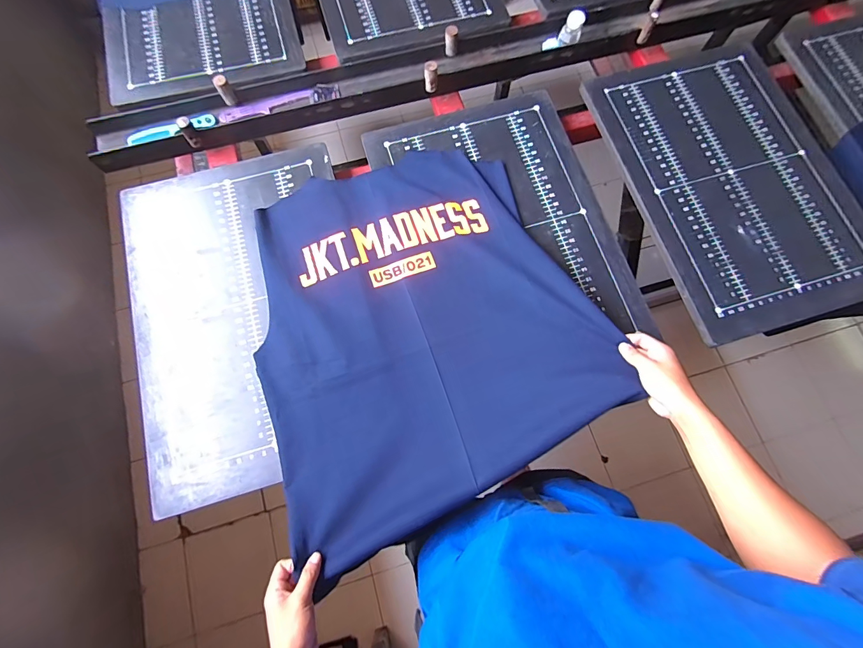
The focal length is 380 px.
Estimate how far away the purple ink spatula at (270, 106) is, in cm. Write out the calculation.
Opposite edges: (216, 117), (339, 89)
True size ≈ 26.1 cm
Size in the image = √((339 − 216)² + (117 − 89)²) = 126 px
Depth = focal length × true size / size in the image = 380 × 26.1 / 126 = 78.7 cm
